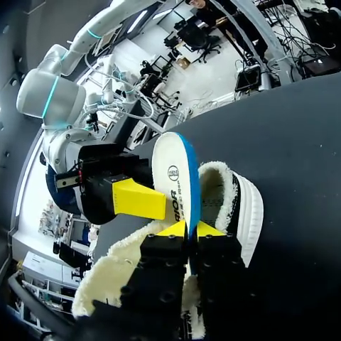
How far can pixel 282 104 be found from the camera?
5.52 inches

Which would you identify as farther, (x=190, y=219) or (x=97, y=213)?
(x=97, y=213)

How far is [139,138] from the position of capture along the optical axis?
2.12 meters

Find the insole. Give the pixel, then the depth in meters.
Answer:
[173, 163], 0.113 meters

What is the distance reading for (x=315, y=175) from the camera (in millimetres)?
88

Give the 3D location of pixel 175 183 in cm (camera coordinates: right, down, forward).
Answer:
(0.3, 0.9, 11.2)

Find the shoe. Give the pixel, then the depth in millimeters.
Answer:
(243, 206), 102 millimeters

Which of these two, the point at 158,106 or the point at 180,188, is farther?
the point at 158,106

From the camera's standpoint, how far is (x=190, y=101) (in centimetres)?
218.2

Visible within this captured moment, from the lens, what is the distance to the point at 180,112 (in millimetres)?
1832

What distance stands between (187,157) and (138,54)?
5.84 m

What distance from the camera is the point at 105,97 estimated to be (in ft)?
3.73

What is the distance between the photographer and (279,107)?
0.14m

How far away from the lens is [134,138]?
7.515ft

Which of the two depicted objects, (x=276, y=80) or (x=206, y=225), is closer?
(x=206, y=225)

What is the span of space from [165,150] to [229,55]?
302.2cm

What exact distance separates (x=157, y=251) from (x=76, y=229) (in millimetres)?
4366

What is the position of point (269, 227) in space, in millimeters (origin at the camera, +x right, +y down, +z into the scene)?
(89, 54, 109)

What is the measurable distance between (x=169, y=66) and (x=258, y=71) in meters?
4.62
